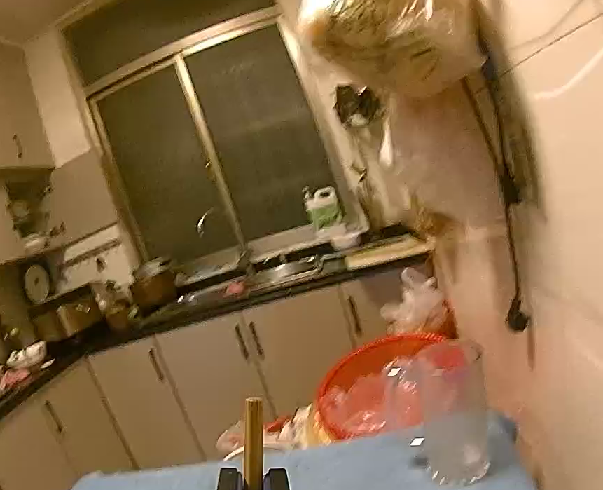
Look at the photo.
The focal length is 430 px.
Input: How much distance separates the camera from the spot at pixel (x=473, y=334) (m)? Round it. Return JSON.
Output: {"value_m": 1.1}
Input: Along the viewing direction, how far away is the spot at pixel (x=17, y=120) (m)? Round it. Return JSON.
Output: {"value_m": 1.9}
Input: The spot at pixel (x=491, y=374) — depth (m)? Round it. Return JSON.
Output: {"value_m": 0.9}
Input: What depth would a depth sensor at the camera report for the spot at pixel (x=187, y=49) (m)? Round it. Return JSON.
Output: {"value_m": 2.1}
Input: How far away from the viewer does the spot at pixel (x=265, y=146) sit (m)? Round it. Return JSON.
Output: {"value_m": 2.2}
